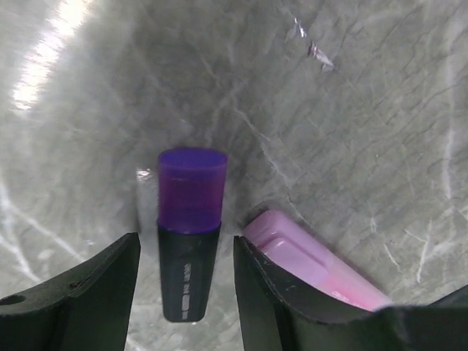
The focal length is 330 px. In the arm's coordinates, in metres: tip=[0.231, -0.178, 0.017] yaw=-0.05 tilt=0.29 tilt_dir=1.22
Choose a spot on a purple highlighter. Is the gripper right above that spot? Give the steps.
Purple highlighter: pixel (192, 172)
Spot straight below the gripper: (185, 242)
Offset right in the picture: about 0.002 m
Offset up in the picture: about 0.041 m
Picture right, in the arm's axes = (cos(yaw), sin(yaw)) = (cos(-0.05), sin(-0.05)) = (0.999, -0.050)
Picture up, in the arm's axes = (-sin(yaw), cos(yaw)) = (0.050, 0.999)
Move = offset right * picture right + offset up * picture up = 0.002 * (0.999, -0.050) + 0.041 * (0.050, 0.999) = (0.004, 0.041) m
New position = tip + move = (0.231, -0.178) + (0.004, 0.041) = (0.235, -0.137) m
Distance to move = sqrt(0.004^2 + 0.041^2) = 0.041 m
Lined up (within 0.02 m)? 0.041 >= 0.02, so no
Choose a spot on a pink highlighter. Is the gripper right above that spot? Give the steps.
Pink highlighter: pixel (280, 239)
Spot straight below the gripper: (185, 242)
Offset right in the picture: about 0.042 m
Offset up in the picture: about 0.004 m
Picture right, in the arm's axes = (cos(yaw), sin(yaw)) = (cos(-0.05), sin(-0.05)) = (0.999, -0.050)
Picture up, in the arm's axes = (-sin(yaw), cos(yaw)) = (0.050, 0.999)
Move = offset right * picture right + offset up * picture up = 0.042 * (0.999, -0.050) + 0.004 * (0.050, 0.999) = (0.042, 0.002) m
New position = tip + move = (0.231, -0.178) + (0.042, 0.002) = (0.273, -0.176) m
Distance to move = sqrt(0.042^2 + 0.002^2) = 0.042 m
Lined up (within 0.02 m)? 0.042 >= 0.02, so no
